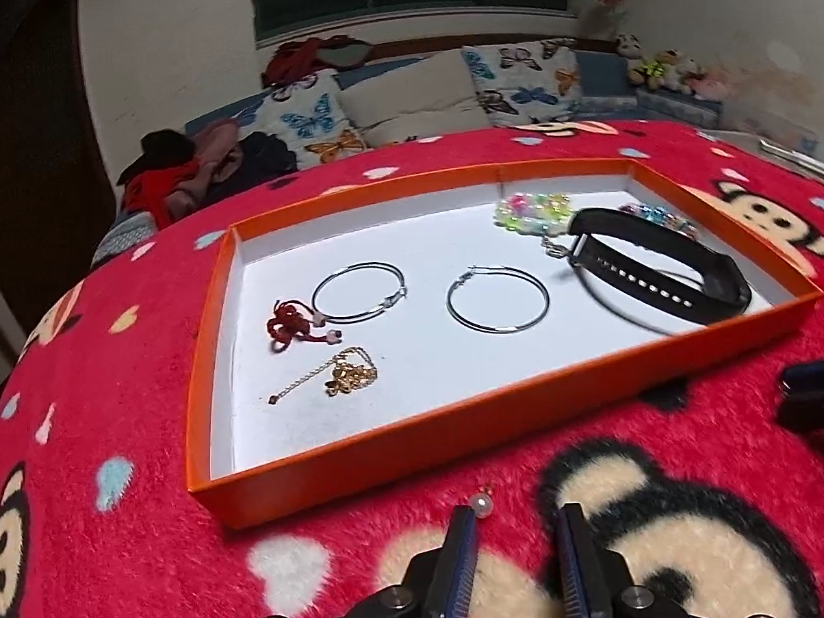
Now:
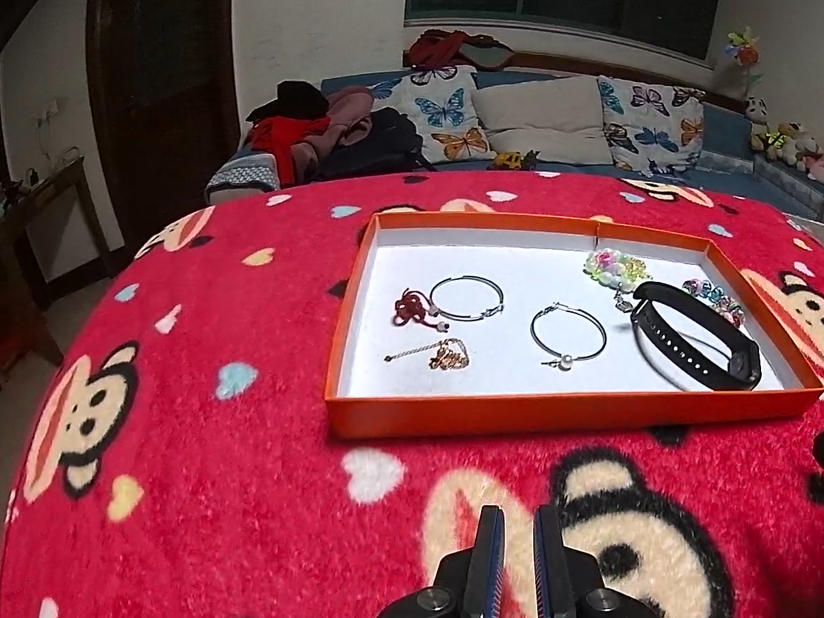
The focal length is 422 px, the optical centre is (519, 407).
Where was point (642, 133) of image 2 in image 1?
[518, 93]
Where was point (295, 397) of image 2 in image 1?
[176, 485]
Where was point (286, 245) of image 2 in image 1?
[151, 297]
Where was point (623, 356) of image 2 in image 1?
[576, 310]
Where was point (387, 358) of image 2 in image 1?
[272, 399]
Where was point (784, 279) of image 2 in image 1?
[720, 187]
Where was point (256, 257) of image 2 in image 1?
[121, 321]
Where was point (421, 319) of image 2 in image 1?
[306, 334]
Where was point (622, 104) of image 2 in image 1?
[492, 69]
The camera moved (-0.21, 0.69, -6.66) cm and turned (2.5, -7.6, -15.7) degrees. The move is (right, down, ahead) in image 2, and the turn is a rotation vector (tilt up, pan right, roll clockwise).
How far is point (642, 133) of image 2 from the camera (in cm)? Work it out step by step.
Same point in image 1: (518, 93)
Lens distortion: too large to triangulate
Depth ~ 155.2 cm
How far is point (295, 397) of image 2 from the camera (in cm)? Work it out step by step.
Same point in image 1: (176, 485)
Lens distortion: too large to triangulate
Depth ~ 21.2 cm
